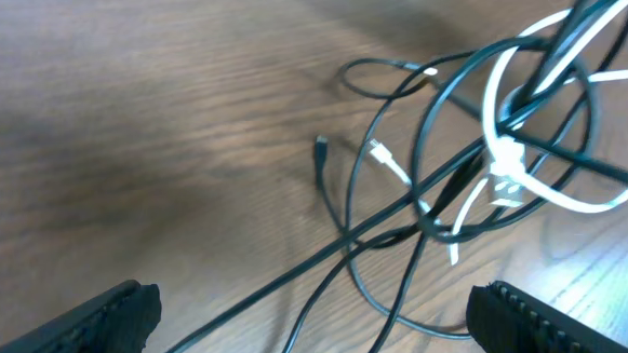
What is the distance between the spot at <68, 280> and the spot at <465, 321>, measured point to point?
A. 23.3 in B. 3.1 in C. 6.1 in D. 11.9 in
D
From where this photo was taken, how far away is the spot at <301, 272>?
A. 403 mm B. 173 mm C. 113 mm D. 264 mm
D
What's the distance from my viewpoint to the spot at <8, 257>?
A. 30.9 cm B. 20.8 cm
B
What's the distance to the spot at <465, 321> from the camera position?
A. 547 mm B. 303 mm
B
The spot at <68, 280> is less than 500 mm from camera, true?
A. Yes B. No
A
